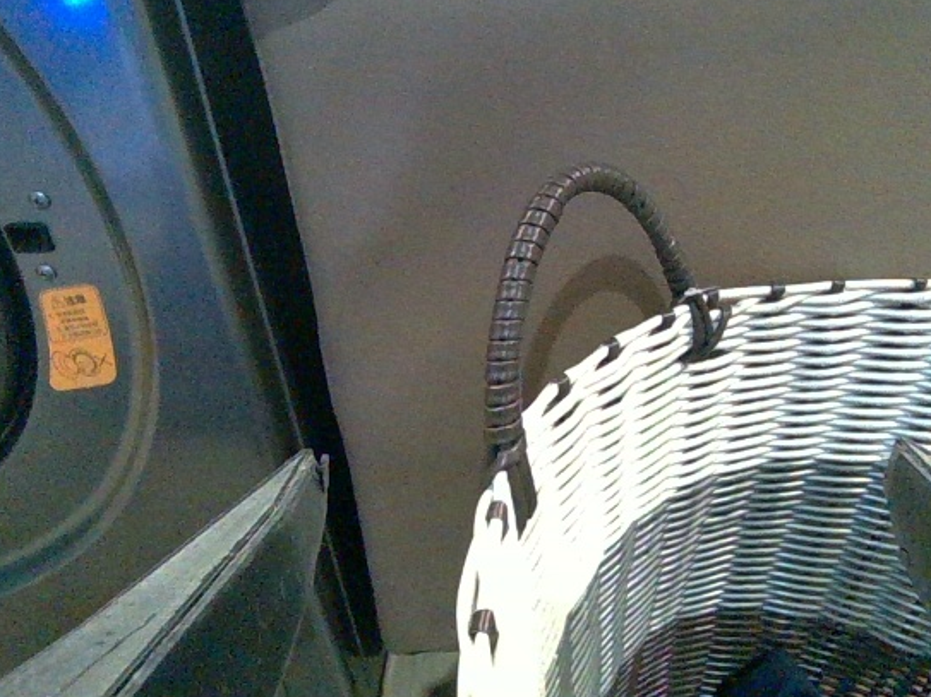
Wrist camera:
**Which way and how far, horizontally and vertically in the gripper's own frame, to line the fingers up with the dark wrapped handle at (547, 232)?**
left 0.3cm; down 2.7cm

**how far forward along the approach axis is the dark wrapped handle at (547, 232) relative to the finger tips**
14.6cm

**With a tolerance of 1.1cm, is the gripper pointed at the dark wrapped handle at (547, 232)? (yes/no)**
no

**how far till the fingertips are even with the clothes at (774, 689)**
18.2cm

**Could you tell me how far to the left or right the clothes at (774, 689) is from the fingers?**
right 14.9cm

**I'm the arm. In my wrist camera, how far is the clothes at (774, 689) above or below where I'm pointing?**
down 36.6cm

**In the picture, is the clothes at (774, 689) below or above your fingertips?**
below

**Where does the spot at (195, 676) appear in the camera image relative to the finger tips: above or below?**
below

